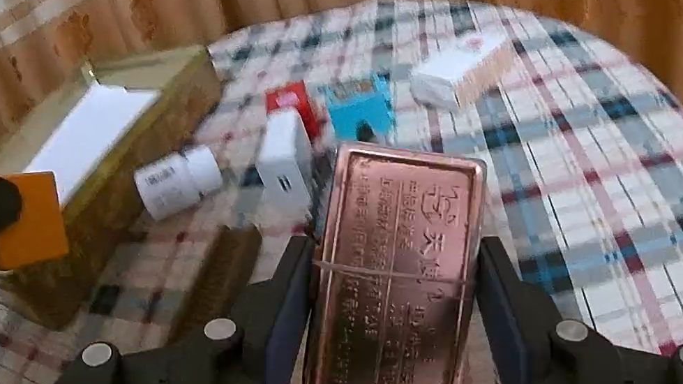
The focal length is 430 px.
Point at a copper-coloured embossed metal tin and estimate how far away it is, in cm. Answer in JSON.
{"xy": [393, 306], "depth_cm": 10.3}
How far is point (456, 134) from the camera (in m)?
0.28
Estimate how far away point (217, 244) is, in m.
0.22
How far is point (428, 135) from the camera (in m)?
0.28
